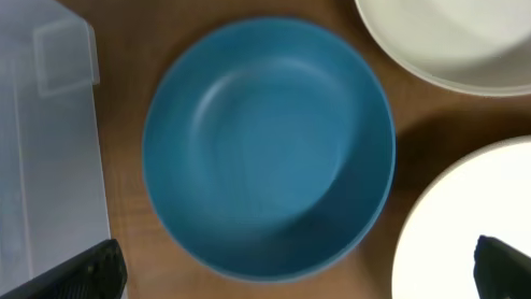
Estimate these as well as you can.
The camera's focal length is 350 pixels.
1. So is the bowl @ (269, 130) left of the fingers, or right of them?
The answer is left.
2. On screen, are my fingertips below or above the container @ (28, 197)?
The fingertips appear below the container @ (28, 197) in the photo.
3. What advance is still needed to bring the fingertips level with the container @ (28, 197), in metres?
0.138 metres more.
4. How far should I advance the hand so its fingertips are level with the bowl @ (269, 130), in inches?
8.5 inches.
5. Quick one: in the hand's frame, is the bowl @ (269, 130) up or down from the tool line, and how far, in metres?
The gripper should go 0.059 metres down.
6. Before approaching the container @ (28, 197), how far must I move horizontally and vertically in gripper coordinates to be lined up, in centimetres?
Go 19.4 centimetres left and 7.9 centimetres down.
